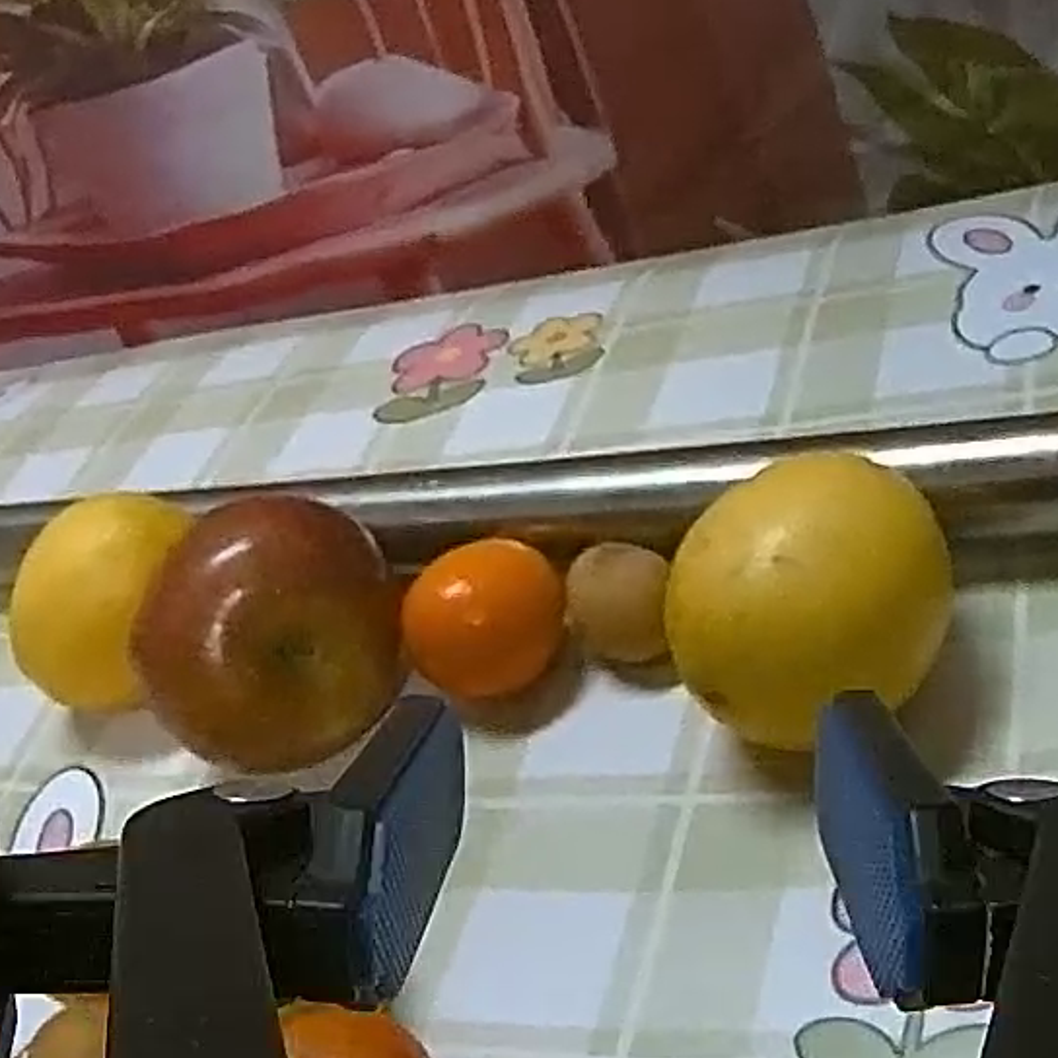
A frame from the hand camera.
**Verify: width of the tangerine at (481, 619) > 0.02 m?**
Yes.

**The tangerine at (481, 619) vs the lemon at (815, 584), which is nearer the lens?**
The lemon.

